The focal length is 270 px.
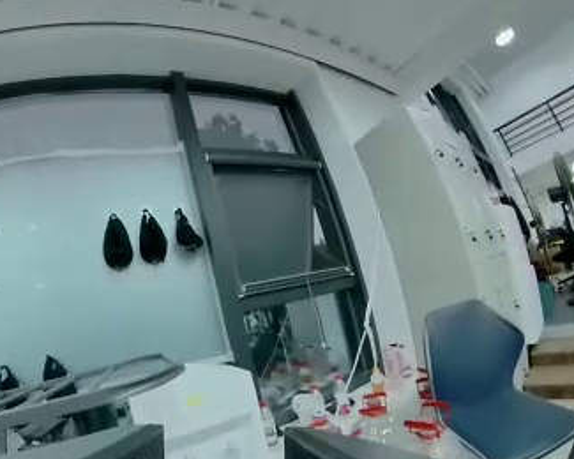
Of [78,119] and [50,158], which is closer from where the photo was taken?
[50,158]

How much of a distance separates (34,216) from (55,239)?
0.167m

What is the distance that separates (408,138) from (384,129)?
173mm

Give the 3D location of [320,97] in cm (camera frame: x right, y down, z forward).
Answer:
(26.0, -93.6, 194.6)

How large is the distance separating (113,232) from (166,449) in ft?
3.213

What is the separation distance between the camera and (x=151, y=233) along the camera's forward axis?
3.794 ft

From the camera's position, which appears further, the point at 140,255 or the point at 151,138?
the point at 151,138

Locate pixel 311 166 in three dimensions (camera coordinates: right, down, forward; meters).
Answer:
(0.170, -0.422, 1.883)

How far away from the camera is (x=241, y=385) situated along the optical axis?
1.788 feet

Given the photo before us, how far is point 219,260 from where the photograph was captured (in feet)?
4.051

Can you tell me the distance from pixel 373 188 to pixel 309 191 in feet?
1.373

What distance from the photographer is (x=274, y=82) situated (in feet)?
6.607

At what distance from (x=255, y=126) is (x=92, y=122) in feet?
3.570

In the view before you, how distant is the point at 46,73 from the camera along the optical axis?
113.1 cm

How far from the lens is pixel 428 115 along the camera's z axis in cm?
160.2

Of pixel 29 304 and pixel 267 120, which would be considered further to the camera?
pixel 267 120

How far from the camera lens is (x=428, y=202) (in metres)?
1.375

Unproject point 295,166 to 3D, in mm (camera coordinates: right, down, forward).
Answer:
(62, -408, 1813)

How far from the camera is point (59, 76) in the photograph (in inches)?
47.16

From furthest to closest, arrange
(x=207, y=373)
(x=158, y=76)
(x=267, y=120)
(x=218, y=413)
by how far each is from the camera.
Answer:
1. (x=267, y=120)
2. (x=158, y=76)
3. (x=207, y=373)
4. (x=218, y=413)

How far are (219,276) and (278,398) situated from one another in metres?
0.790

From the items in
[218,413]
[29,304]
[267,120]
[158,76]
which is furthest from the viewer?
[267,120]

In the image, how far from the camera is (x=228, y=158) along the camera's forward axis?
1.517m
